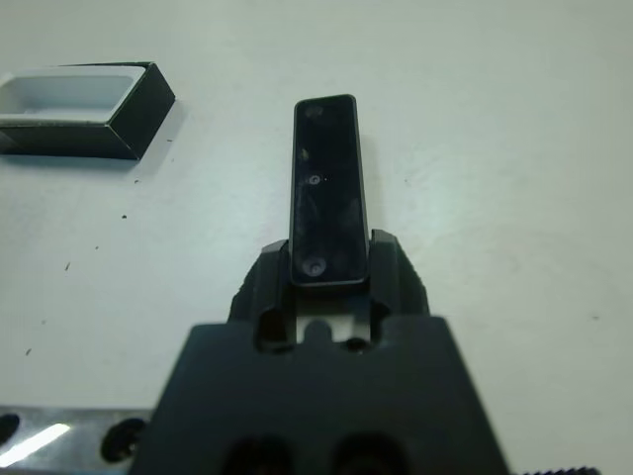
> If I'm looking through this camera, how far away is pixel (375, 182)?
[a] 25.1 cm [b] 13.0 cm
b
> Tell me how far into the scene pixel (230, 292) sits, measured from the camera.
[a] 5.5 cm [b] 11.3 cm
b
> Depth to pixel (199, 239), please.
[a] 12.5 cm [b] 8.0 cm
a
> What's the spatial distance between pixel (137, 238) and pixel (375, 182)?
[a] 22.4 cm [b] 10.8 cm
b
